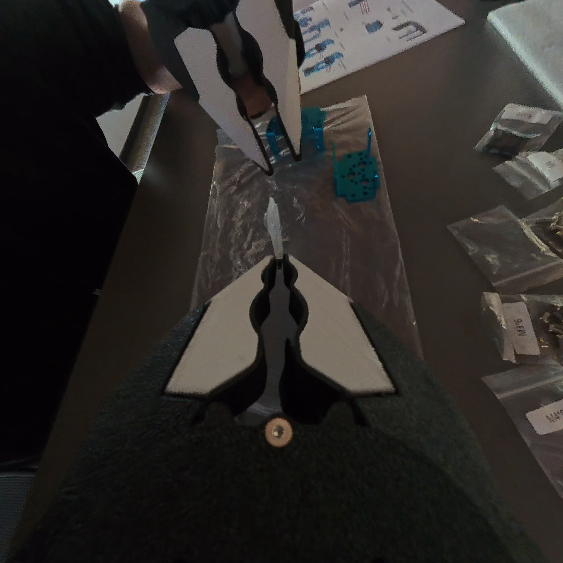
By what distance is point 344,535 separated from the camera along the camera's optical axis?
3.9 centimetres

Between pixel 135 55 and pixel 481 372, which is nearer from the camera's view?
pixel 481 372

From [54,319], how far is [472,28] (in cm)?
54.0

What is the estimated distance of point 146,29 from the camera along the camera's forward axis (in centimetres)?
30.2

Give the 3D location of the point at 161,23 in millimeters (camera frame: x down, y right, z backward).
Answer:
(-167, -78, -153)

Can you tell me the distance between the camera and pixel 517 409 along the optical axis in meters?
0.124

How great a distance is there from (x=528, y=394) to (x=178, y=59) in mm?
285

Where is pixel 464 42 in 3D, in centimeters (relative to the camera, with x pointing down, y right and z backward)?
(-25.3, 19.4, -25.0)

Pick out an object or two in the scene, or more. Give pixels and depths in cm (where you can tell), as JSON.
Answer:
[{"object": "dark table", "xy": [152, 243], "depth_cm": 25.7}, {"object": "flat clear plastic bag", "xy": [350, 259]}]

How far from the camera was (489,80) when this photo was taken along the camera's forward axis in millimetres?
221

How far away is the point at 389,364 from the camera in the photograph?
0.071 m

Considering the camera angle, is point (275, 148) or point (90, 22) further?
point (90, 22)

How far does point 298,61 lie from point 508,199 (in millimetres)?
183

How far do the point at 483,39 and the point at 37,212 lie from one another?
489 millimetres

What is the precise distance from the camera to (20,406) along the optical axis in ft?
0.734

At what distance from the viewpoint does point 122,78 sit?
0.328 m

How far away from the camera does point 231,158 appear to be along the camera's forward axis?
27.9 centimetres

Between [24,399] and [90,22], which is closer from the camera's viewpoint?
[24,399]
